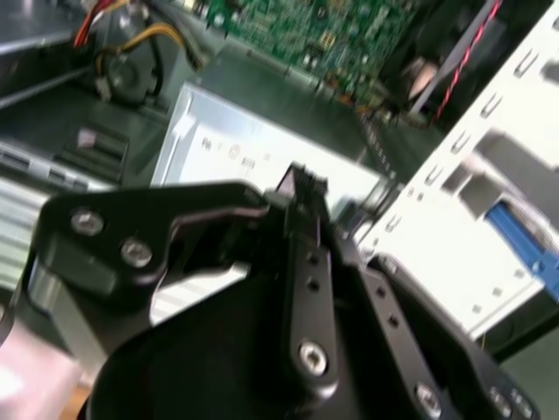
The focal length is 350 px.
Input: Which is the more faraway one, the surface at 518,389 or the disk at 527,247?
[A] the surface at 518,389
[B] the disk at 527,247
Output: B
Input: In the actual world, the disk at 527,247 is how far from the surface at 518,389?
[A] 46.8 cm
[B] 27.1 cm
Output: B
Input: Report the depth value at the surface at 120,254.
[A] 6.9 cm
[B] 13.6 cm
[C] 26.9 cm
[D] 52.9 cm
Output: A
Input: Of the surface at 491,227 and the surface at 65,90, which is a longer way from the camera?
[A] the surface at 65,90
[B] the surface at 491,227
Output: B
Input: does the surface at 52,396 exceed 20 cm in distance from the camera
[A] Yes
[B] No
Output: A
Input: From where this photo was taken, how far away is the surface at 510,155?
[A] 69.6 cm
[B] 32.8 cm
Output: B
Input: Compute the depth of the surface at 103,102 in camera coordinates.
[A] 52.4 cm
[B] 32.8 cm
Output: B
